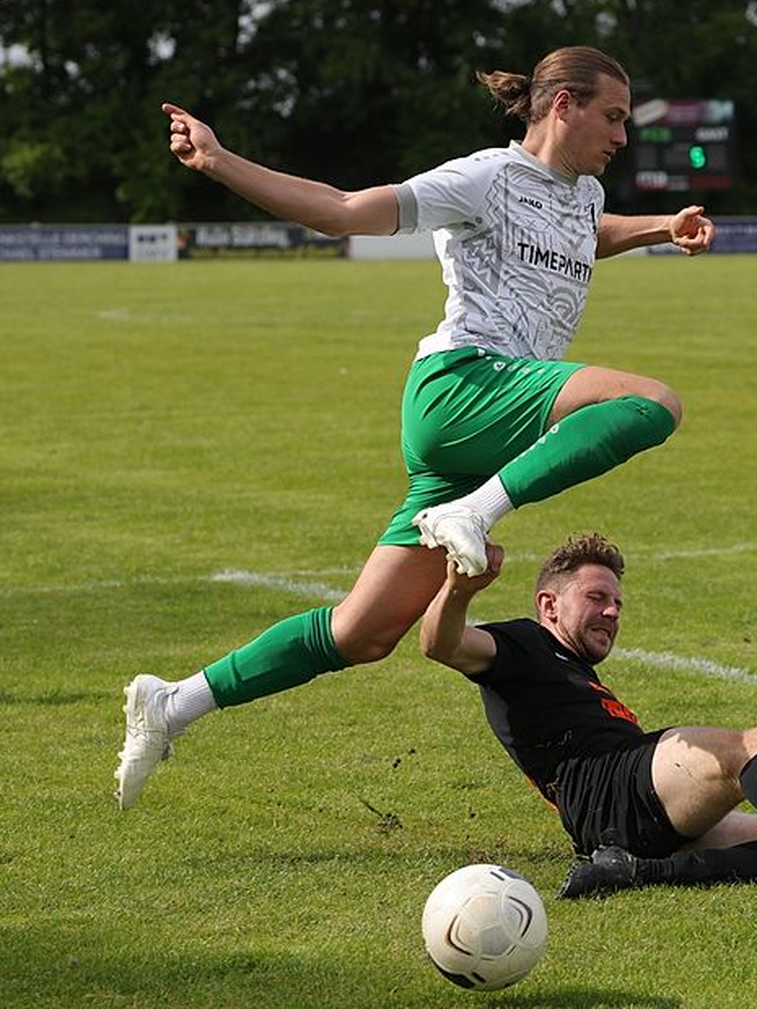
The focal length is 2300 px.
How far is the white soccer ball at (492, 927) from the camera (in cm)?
422.3
